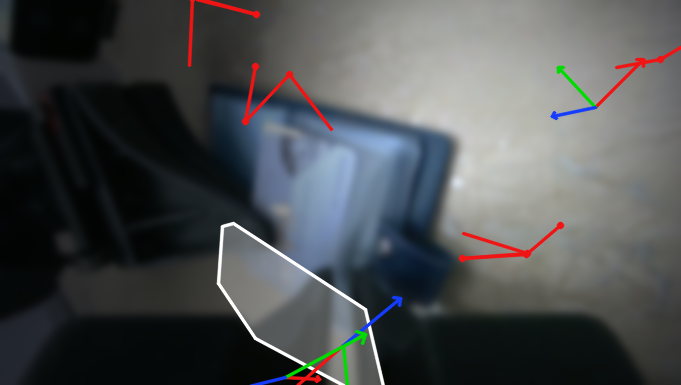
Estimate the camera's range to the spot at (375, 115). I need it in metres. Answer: Approx. 0.156 m.
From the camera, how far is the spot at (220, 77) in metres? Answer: Approx. 0.232 m.
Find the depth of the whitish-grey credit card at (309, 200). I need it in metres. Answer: Approx. 0.161 m.
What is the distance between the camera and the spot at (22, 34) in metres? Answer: Approx. 0.172 m.
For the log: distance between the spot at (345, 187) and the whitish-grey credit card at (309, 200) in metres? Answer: Approx. 0.021 m.
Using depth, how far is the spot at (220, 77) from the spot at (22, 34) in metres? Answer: Approx. 0.098 m.
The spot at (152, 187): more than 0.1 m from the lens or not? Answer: Yep.
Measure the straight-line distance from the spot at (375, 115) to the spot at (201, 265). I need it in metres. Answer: Approx. 0.197 m.
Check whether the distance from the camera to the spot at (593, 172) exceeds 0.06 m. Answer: Yep.
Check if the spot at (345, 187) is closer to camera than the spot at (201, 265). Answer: Yep.
